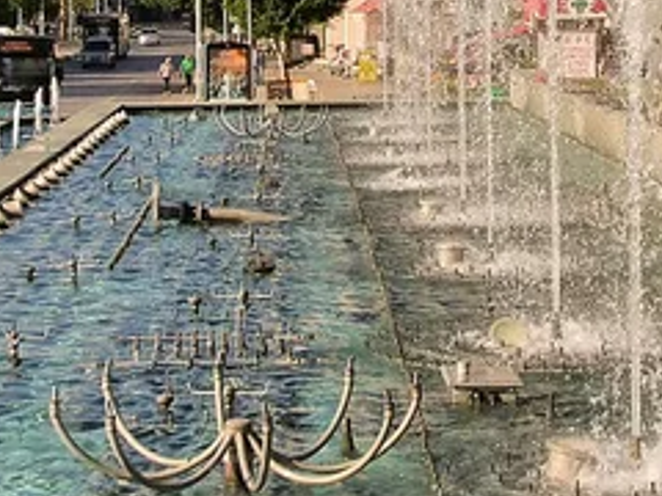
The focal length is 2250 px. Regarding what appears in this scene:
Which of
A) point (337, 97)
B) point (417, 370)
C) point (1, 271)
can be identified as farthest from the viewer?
point (337, 97)

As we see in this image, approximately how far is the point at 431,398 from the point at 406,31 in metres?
37.9

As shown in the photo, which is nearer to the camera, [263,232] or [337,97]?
[263,232]

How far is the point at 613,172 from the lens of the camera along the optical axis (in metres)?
32.1

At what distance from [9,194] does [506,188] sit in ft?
20.8

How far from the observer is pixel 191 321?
1765 centimetres

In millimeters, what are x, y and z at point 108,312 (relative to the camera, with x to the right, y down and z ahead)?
(-1799, 522, 18338)

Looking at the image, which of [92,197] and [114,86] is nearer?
[92,197]

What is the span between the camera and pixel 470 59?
5833 centimetres

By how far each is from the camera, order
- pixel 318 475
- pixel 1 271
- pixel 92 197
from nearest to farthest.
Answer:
pixel 318 475
pixel 1 271
pixel 92 197

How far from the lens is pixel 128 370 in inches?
608

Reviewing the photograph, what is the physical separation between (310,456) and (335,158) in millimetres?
23109

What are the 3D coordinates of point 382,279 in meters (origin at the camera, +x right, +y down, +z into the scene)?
(0.45, 0.28, 19.86)

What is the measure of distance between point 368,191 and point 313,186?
1234 mm

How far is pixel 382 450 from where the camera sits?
37.1ft

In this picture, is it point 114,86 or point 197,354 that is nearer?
point 197,354

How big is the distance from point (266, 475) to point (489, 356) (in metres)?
4.27

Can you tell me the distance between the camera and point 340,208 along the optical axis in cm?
2681

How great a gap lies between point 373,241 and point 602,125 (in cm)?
1271

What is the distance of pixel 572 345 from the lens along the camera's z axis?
16093mm

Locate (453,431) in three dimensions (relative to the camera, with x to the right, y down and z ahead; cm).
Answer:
(71, 105, 1301)

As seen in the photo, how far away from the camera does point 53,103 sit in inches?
1962

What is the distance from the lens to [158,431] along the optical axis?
43.9 feet
